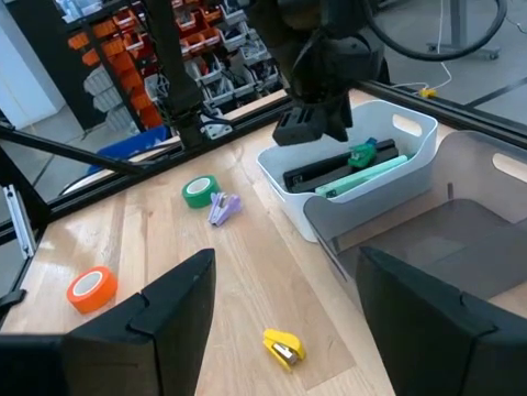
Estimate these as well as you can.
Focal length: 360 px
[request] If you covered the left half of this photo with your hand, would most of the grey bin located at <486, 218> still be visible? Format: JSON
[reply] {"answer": "yes"}
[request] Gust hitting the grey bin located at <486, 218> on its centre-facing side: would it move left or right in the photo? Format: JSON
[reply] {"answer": "right"}
